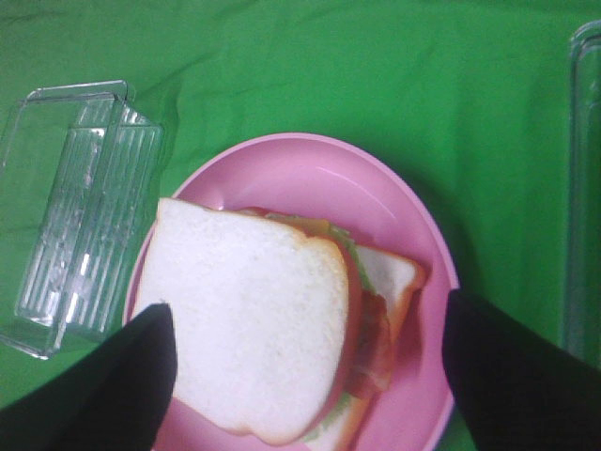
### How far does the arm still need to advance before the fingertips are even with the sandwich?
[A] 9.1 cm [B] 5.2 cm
[A] 9.1 cm

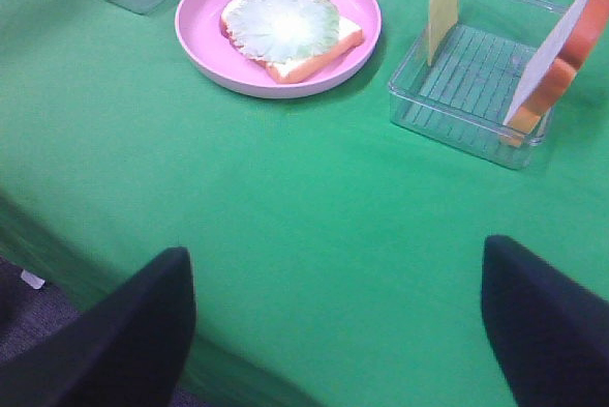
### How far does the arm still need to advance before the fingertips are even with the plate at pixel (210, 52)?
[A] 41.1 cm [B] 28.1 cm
[A] 41.1 cm

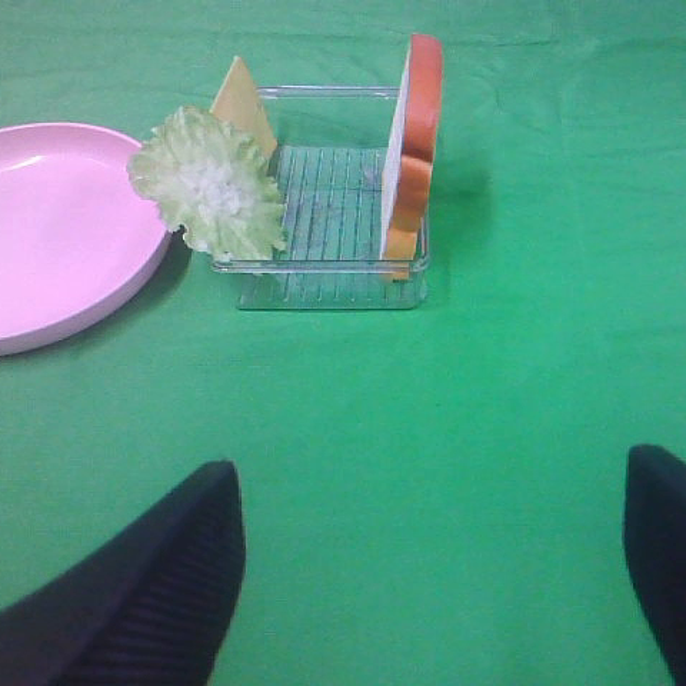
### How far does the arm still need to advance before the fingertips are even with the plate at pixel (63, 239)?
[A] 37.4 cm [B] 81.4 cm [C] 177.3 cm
[A] 37.4 cm

